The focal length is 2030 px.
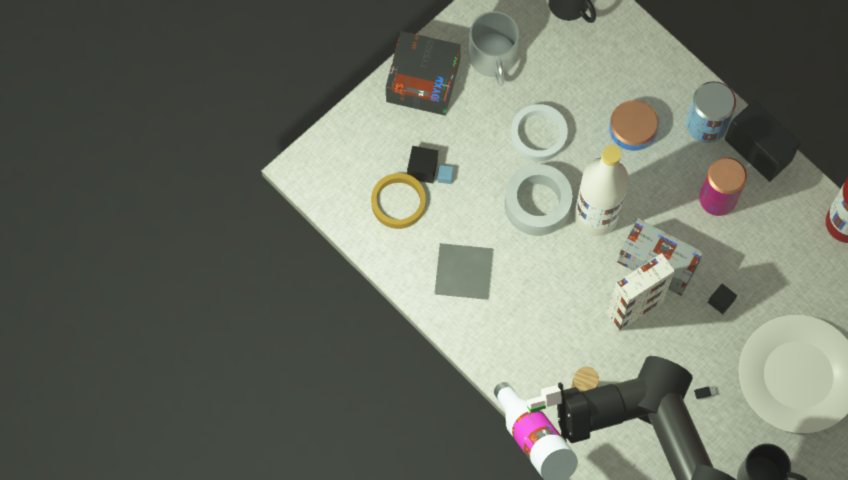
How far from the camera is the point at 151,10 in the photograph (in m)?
4.456

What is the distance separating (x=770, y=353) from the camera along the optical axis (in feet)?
11.311

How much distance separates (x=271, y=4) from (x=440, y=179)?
3.543 ft

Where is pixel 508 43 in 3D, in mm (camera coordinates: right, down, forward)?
(151, -351, 3629)

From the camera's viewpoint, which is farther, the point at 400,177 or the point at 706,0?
the point at 706,0

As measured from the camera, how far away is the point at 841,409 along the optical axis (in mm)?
3408

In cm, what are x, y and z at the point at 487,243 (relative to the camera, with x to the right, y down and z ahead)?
(11.0, 0.6, 351.4)

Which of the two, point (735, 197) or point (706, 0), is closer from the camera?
point (735, 197)

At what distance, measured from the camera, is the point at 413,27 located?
174.95 inches

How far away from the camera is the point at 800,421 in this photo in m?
3.403

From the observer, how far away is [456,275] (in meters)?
3.490

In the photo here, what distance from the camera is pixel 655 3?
4462mm

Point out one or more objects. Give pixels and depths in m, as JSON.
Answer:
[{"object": "can", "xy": [722, 186], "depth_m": 3.418}]

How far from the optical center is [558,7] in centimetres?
361.0

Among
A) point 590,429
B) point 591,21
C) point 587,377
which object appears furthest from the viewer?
point 591,21

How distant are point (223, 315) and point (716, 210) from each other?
119.8 centimetres

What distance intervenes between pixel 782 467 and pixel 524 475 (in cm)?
87.4

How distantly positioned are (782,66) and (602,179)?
1.242 meters
